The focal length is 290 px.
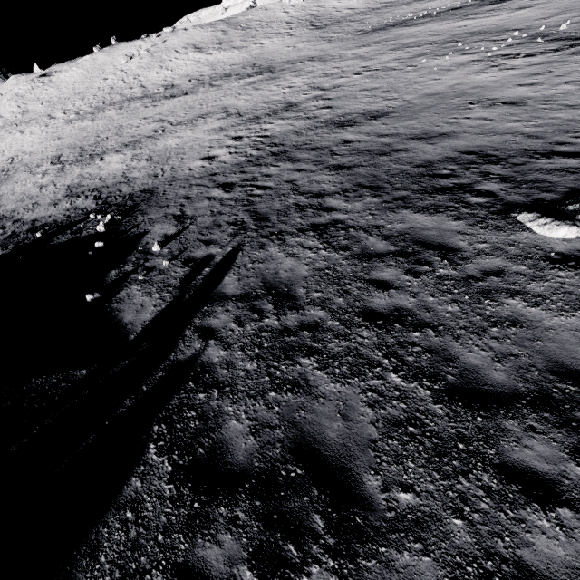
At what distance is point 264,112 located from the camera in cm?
2189

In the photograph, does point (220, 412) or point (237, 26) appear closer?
point (220, 412)

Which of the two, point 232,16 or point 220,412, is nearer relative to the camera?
point 220,412

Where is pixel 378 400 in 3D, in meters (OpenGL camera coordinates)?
(1.41, -1.75, -4.62)

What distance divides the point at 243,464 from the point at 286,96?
87.3ft

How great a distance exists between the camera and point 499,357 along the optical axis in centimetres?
480

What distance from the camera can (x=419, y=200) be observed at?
8992 mm

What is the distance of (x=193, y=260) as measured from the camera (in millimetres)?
8914

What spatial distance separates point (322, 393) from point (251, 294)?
3.24 metres

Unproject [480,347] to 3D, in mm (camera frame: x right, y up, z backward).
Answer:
(3292, -993, -5004)

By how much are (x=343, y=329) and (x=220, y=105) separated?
2824 cm

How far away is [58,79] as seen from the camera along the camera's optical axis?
52406 millimetres

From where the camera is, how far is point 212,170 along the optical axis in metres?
15.7

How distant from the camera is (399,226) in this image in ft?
26.9

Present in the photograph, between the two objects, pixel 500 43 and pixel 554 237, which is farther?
pixel 500 43

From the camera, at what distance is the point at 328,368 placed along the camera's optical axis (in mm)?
5234

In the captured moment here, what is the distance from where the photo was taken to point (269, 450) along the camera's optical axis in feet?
14.2

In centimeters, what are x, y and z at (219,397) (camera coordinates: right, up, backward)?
(-125, -192, -518)

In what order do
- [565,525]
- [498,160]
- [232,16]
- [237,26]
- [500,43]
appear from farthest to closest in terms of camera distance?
1. [232,16]
2. [237,26]
3. [500,43]
4. [498,160]
5. [565,525]

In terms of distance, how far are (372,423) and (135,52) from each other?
69422 mm

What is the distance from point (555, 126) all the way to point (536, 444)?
1276 cm

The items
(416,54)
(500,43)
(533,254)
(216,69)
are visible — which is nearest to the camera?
(533,254)

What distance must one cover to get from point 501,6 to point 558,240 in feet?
126
